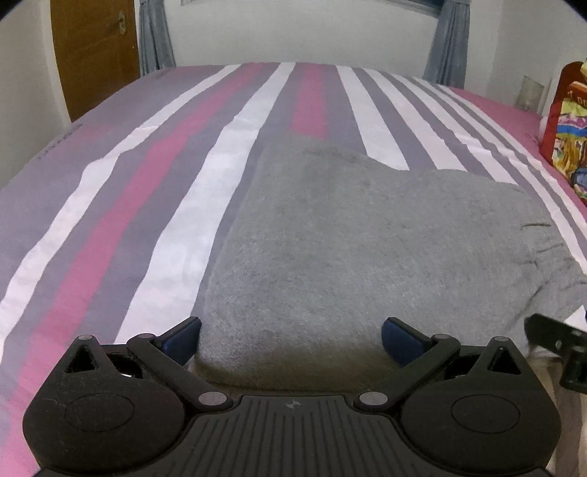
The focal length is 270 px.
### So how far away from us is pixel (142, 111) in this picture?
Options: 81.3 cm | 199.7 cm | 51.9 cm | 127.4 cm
51.9 cm

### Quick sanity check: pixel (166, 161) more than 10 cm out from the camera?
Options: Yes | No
Yes

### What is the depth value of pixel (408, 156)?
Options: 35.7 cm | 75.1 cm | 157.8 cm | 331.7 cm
35.7 cm

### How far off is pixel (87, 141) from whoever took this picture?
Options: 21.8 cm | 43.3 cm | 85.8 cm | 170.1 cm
43.3 cm

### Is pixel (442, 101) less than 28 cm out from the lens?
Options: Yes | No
No

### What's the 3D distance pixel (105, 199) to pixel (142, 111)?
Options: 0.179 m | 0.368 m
0.368 m

